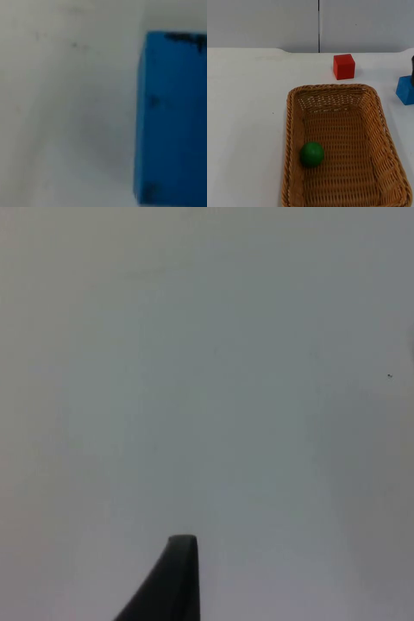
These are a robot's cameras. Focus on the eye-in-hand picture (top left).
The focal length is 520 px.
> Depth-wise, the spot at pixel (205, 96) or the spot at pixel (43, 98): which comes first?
the spot at pixel (205, 96)
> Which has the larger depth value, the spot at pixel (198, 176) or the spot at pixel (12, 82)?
the spot at pixel (12, 82)
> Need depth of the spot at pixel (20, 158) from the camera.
20.3 cm
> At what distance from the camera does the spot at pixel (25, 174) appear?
20.2 cm
